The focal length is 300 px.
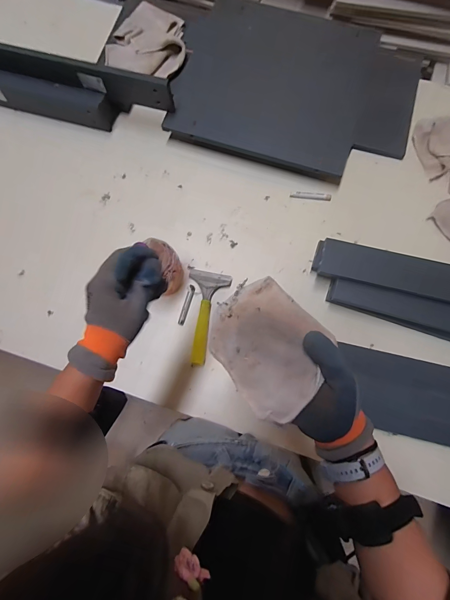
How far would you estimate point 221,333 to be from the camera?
1.241ft

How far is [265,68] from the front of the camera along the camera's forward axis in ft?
2.531

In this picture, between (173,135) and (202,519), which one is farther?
(173,135)

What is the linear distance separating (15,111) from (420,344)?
1.195 m

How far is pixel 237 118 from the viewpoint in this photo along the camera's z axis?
770 millimetres

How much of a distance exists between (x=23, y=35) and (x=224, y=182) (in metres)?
0.837

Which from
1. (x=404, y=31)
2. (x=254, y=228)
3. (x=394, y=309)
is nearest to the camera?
(x=394, y=309)

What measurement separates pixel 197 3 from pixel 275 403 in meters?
1.921

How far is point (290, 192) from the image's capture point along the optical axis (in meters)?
0.765

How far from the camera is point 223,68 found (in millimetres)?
771

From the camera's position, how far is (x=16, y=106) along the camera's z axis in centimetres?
82.0

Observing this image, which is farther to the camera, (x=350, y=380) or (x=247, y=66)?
(x=247, y=66)

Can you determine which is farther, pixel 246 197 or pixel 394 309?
pixel 246 197

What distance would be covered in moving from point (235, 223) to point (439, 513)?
4.951ft

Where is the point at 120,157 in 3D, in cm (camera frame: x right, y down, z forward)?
(-27.0, -37.0, 78.7)

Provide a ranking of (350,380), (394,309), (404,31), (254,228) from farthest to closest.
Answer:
(404,31)
(254,228)
(394,309)
(350,380)

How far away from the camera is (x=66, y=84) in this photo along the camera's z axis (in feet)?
2.591

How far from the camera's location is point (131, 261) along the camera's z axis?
13.34 inches

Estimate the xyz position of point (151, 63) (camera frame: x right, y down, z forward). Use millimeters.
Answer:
(-201, -641, 824)

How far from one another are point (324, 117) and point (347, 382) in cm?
71.1

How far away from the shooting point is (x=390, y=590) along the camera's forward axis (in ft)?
0.956

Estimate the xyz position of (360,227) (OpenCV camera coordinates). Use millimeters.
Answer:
(334, -178, 747)

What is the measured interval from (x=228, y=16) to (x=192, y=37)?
0.390 feet
